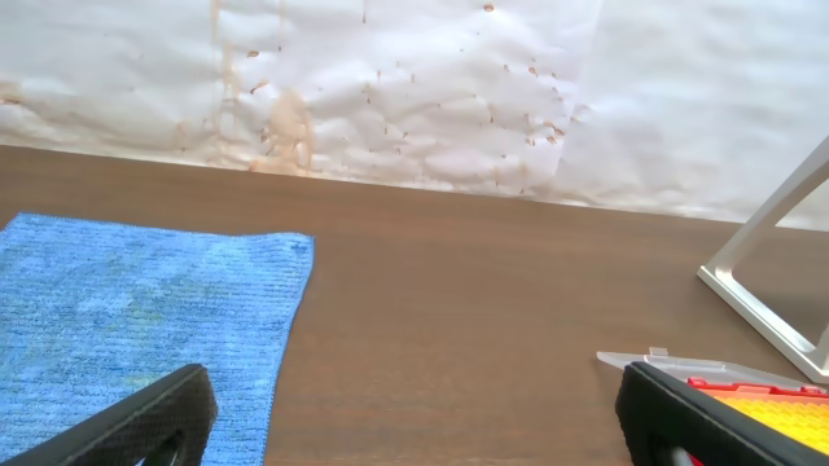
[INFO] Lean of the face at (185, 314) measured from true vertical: 89°
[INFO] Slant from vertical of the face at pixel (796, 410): 82°
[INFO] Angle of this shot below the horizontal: 29°
